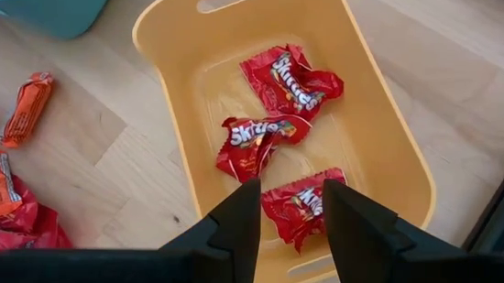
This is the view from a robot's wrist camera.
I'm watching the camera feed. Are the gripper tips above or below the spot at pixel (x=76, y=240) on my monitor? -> Above.
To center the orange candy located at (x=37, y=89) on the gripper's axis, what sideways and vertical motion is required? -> 22.3cm to the left, 0.2cm up.
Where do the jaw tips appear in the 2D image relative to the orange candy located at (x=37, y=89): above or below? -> Below.
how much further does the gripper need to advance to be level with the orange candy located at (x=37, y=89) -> About 17.2cm.
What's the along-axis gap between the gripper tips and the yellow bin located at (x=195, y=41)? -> About 16.1cm.
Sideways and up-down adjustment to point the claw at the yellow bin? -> 6.9cm to the left, 4.4cm up.
